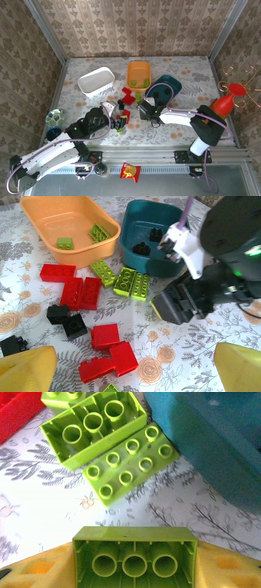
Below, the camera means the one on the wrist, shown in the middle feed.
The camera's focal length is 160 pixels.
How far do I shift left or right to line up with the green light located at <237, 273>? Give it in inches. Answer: 3.7 in right
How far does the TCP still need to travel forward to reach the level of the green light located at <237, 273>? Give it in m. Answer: 0.069 m
